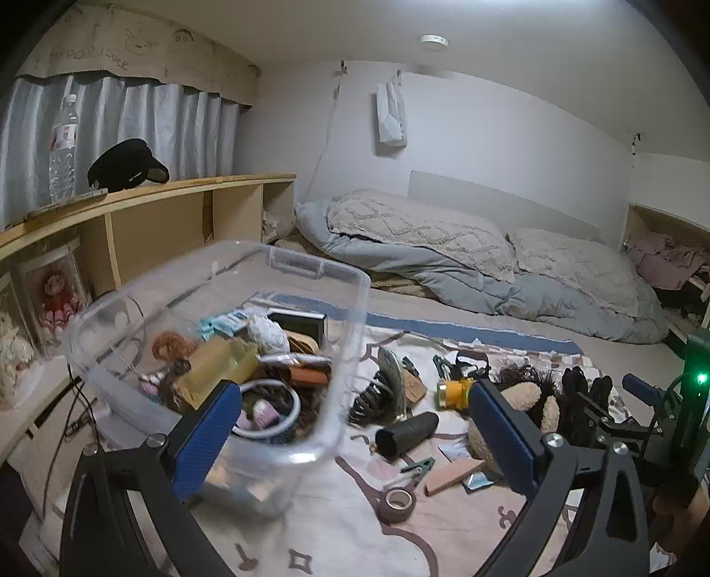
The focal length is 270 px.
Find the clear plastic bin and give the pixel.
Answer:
(350,337)

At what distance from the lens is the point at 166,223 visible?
778 millimetres

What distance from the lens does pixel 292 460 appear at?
129 mm

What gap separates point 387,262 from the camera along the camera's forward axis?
0.859m

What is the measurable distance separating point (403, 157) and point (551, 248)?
777 millimetres

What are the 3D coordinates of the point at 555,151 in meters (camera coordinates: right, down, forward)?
(1.054, -0.788, 0.945)

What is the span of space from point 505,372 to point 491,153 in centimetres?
108.9

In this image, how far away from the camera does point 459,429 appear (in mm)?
390

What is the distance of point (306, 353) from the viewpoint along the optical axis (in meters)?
0.395

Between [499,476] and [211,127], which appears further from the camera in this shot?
[211,127]

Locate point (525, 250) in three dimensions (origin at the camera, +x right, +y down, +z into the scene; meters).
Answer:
(0.674, -0.205, 0.893)

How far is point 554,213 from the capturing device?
1.083 m

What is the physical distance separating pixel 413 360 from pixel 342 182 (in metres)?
1.003

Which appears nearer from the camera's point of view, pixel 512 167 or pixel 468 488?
pixel 468 488

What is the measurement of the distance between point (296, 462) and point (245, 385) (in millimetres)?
180

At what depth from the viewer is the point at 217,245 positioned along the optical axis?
407mm

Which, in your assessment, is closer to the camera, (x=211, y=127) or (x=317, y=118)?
(x=211, y=127)

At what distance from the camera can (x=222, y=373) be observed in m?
0.313
